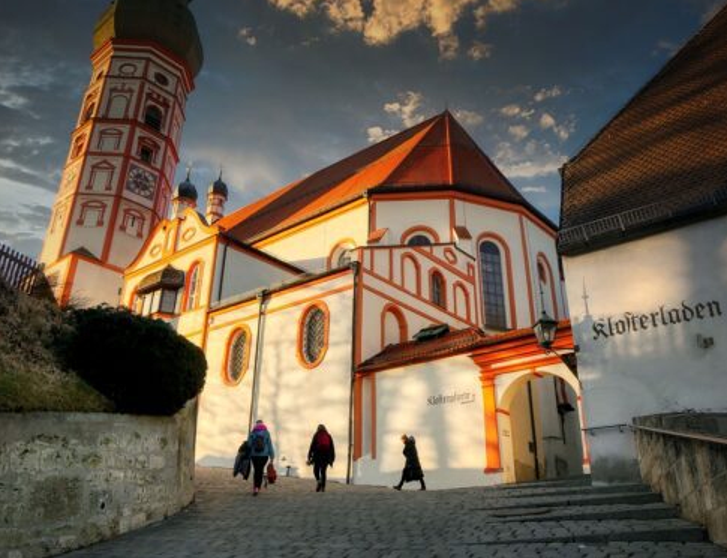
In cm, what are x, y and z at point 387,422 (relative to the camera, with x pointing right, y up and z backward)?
(65, -387, -1629)

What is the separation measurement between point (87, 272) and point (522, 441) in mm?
23298

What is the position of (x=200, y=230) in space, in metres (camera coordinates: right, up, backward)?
(-6.45, 1.93, -23.64)

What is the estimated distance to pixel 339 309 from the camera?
717 inches

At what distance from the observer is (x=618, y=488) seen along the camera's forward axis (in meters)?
8.11

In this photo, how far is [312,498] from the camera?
428 inches

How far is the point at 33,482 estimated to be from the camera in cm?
651

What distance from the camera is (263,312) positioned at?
20.1 meters

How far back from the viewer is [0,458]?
20.4 feet

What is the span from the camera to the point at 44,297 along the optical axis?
31.3 feet

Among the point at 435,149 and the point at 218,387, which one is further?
the point at 435,149

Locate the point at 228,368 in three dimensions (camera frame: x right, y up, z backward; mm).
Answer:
(-4625, -3051, -20653)

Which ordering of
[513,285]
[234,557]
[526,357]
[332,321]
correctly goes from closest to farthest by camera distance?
[234,557] < [526,357] < [332,321] < [513,285]

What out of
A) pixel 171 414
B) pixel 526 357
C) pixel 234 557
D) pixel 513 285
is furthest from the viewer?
pixel 513 285

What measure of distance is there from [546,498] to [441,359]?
23.7 ft

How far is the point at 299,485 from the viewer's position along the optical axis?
46.4ft

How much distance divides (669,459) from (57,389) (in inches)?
277

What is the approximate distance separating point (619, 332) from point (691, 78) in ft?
20.4

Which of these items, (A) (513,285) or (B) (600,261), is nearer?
(B) (600,261)

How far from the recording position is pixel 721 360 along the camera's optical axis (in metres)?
8.88

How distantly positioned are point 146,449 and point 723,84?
40.2 ft

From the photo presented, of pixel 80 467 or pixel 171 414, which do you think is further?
pixel 171 414

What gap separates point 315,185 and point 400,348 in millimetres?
16118
